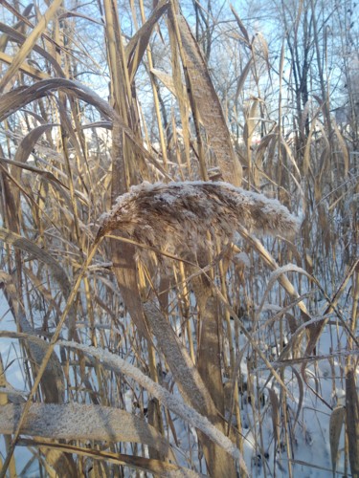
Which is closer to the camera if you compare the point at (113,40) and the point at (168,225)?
the point at (168,225)

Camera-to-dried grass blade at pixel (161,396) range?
53.7 cm

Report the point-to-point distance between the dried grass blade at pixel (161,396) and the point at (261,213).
20.3 cm

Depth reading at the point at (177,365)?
61.3 cm

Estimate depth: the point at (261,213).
49.8 cm

